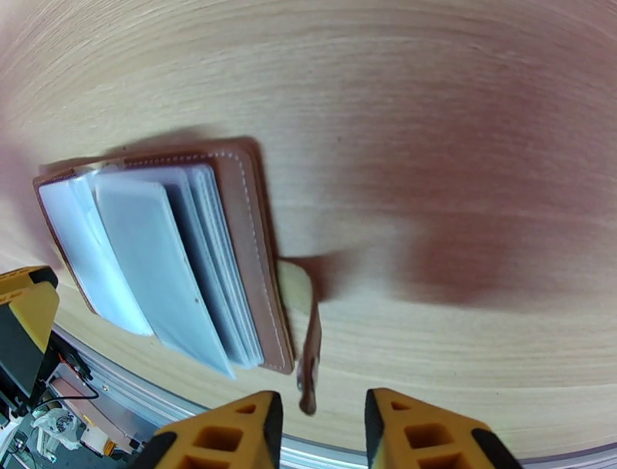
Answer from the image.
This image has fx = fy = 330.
Of the spot at pixel (116,362) and the spot at pixel (477,59), the one in front from the camera's view is the spot at pixel (477,59).
The distance from the camera to the spot at pixel (553,140) comes out to 0.06 m.
Between the spot at pixel (323,137) and the spot at pixel (539,456), the more distant from the lens is the spot at pixel (539,456).
The spot at pixel (391,106) lies at roughly 0.07 m from the camera.
The spot at pixel (252,373) lies at roughly 0.16 m from the camera.
